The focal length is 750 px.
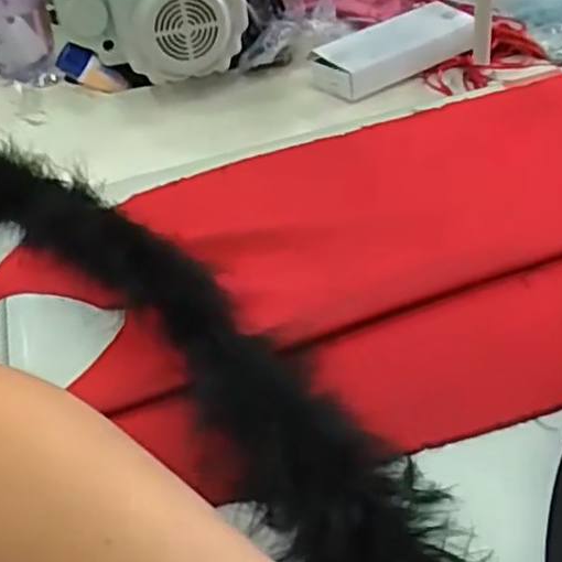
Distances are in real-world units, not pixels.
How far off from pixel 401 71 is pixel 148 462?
0.53 meters

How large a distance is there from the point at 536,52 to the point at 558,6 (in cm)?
9.9

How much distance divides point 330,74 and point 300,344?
1.312ft

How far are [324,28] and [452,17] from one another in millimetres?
135

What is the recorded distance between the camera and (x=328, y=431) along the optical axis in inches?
13.10

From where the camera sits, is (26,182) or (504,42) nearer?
(26,182)

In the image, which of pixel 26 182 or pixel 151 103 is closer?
pixel 26 182

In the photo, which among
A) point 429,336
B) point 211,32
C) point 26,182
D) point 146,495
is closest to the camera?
point 146,495

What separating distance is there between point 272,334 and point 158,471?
0.397ft

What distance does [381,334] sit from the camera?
41.2 centimetres

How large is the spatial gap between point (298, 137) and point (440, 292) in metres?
0.25

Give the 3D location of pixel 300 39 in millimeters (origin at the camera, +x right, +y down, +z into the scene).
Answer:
(20, -253, 772)

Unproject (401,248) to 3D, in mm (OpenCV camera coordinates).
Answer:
(75, -20, 462)

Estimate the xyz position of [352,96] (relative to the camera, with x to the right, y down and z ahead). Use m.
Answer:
(0.066, -0.172, 0.688)

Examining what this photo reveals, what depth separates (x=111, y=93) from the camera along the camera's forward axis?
2.575ft

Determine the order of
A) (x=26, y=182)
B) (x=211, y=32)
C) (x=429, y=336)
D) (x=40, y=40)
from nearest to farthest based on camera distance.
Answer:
(x=429, y=336) < (x=26, y=182) < (x=211, y=32) < (x=40, y=40)

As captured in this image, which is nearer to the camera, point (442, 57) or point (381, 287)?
point (381, 287)

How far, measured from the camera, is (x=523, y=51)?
74.1cm

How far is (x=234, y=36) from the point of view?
721 millimetres

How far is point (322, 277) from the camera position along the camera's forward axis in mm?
450

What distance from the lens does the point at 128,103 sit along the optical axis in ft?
2.50

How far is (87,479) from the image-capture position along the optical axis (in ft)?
0.91

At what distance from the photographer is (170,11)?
66.6cm
